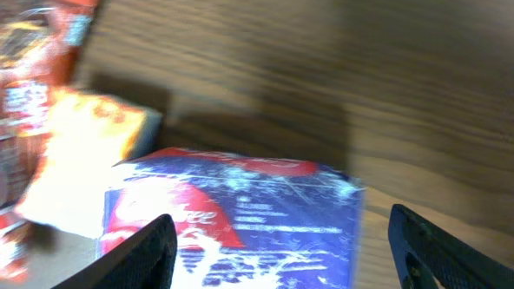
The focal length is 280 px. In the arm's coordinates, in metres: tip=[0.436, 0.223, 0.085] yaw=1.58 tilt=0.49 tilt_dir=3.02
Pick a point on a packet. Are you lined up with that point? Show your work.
Packet: pixel (265, 212)
Going straight down, the gripper lands at: (270, 214)
Error right in the image ≈ -0.002 m
Error up in the image ≈ 0.001 m
Image right, in the arm's axes = (cos(yaw), sin(yaw)) = (cos(1.58), sin(1.58)) = (-0.009, 1.000)
Image up, in the arm's axes = (-sin(yaw), cos(yaw)) = (-1.000, -0.009)
Move = error right × image right + error up × image up = -0.002 × (-0.009, 1.000) + 0.001 × (-1.000, -0.009) = (-0.001, -0.002) m
New position = tip + move = (0.436, 0.223) + (-0.001, -0.002) = (0.435, 0.221) m
Length of the move = √((-0.001)² + (-0.002)²) = 0.002 m
Lined up (within 0.02 m)? 0.002 < 0.02, so yes
